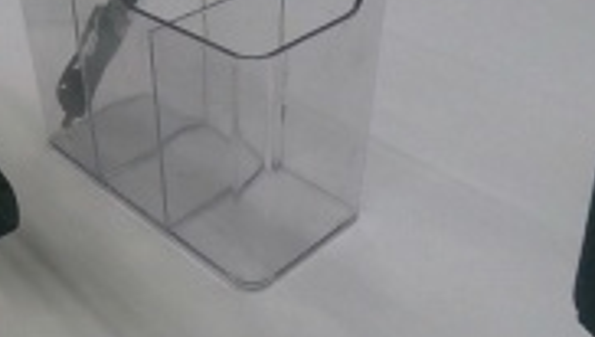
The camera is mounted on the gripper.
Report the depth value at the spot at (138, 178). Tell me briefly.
The spot at (138, 178) lies at roughly 10 inches from the camera.
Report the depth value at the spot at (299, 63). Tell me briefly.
The spot at (299, 63) lies at roughly 8 inches from the camera.
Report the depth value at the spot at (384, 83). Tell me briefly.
The spot at (384, 83) lies at roughly 14 inches from the camera.
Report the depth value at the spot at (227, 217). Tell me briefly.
The spot at (227, 217) lies at roughly 9 inches from the camera.
